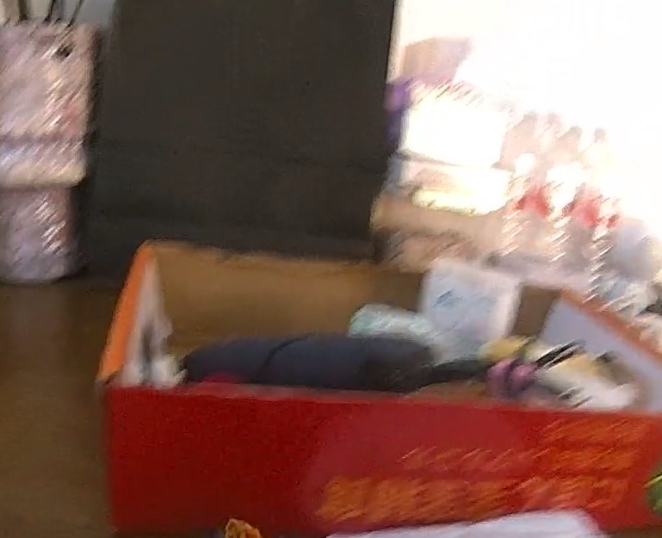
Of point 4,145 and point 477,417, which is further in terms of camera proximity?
point 4,145

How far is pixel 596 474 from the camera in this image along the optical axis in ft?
0.915

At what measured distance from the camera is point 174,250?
1.446 ft

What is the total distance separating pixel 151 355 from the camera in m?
0.356

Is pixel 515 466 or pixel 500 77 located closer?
pixel 515 466

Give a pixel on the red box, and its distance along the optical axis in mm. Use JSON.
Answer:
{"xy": [396, 477], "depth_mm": 254}

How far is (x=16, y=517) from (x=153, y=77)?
416mm

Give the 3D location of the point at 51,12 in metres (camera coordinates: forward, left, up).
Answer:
(0.505, 0.237, 0.240)

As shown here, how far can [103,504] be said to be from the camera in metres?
0.260

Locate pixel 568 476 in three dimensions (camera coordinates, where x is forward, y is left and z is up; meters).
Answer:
(0.275, -0.113, -0.092)

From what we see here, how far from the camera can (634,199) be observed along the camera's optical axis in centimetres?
79.0

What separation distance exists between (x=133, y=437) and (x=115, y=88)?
405mm

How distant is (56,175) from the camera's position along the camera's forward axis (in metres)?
0.544

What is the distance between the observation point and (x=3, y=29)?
490 mm

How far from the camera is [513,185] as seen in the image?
701 mm

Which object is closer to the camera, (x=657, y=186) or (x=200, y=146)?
(x=200, y=146)

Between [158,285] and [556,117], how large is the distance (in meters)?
0.521

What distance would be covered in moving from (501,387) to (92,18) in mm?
535
